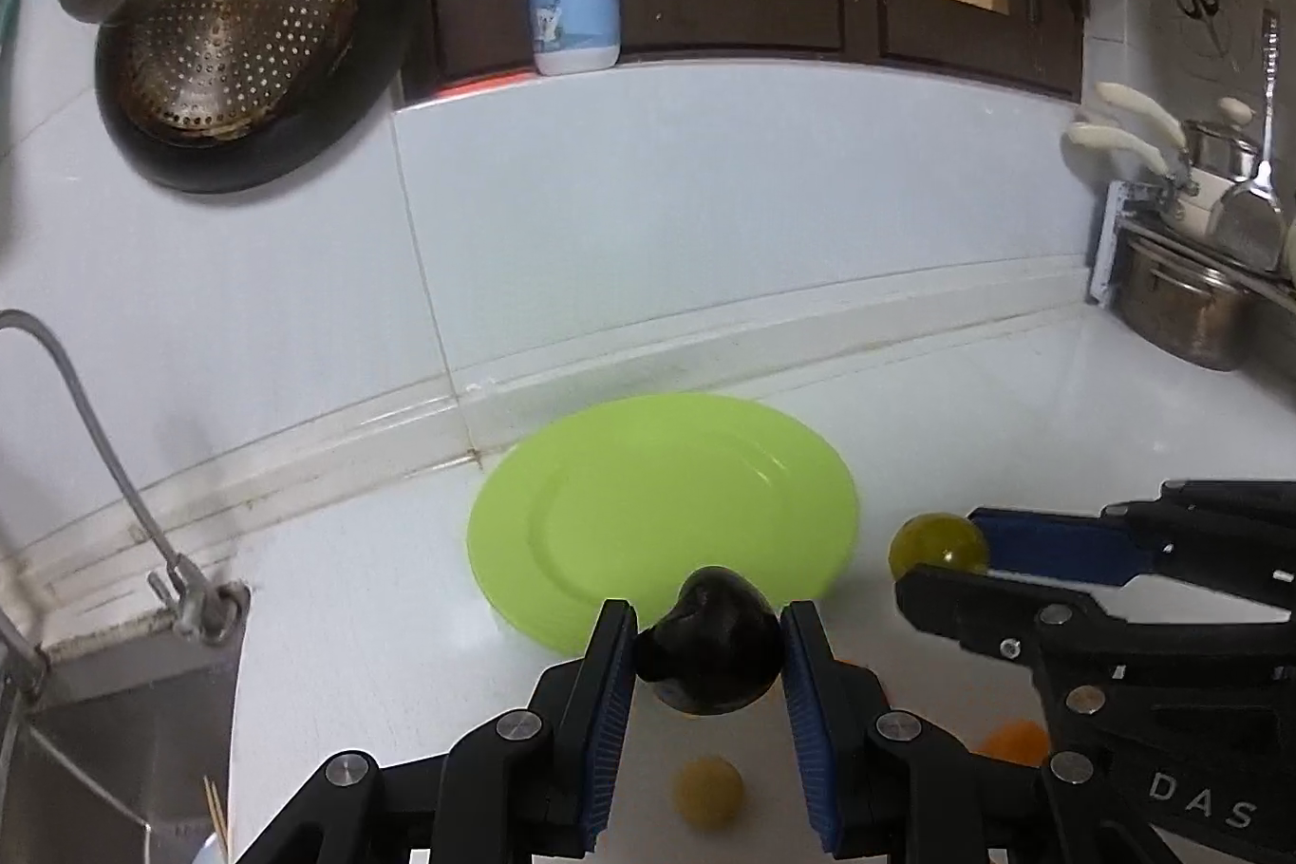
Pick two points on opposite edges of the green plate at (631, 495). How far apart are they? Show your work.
True size ~ 21.8 cm
Opposite edges: (469, 557), (847, 469)
Size in the image = sqrt((847 - 469)**2 + (557 - 469)**2) = 388 px
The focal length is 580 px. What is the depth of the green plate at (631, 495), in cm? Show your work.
Distance from the camera = focal length * true size / size in the image = 580 * 21.8 / 388 = 32.6 cm
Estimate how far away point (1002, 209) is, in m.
0.491
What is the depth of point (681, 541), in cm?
31.6
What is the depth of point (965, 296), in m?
0.516
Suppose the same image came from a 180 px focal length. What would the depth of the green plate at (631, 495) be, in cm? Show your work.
Distance from the camera = focal length * true size / size in the image = 180 * 21.8 / 388 = 10.1 cm
